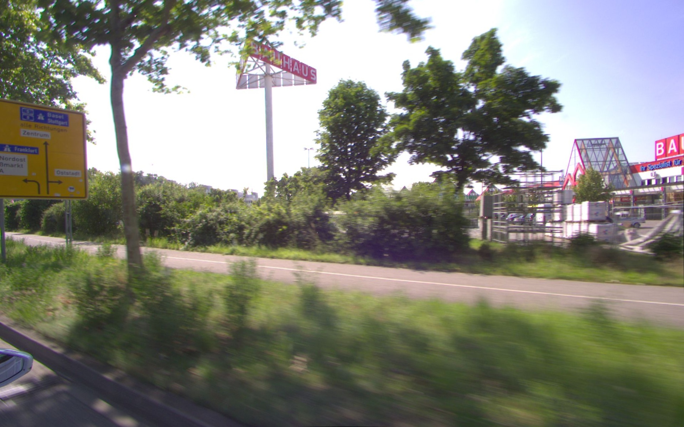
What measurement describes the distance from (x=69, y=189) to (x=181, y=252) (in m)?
4.73

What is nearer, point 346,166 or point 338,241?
point 338,241

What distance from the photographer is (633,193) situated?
51.3m

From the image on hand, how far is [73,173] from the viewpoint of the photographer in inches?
499

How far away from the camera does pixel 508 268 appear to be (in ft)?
29.3

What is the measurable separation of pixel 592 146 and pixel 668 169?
1330 centimetres

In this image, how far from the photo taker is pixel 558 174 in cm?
1693

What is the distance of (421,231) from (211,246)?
32.7 feet

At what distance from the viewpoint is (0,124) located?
11.3 m

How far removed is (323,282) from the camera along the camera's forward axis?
797 cm

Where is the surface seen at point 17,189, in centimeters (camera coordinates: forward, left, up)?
(1157, 1076, 96)

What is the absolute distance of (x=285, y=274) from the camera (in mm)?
9187

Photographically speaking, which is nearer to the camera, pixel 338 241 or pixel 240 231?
pixel 338 241

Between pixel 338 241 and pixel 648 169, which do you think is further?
pixel 648 169

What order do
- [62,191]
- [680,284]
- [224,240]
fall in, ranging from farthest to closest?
[224,240], [62,191], [680,284]

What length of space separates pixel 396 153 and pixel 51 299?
1237cm

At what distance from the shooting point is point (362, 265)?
10.9 metres

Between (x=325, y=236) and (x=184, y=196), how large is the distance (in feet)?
39.8

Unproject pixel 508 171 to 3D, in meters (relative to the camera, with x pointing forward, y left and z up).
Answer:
(16.03, -7.61, 2.14)

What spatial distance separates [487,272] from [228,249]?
10234 mm

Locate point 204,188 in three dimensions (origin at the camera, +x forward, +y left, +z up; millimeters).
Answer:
(23467, 9248, 2076)

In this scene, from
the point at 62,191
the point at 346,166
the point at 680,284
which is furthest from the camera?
the point at 346,166

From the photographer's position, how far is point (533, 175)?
17174 millimetres
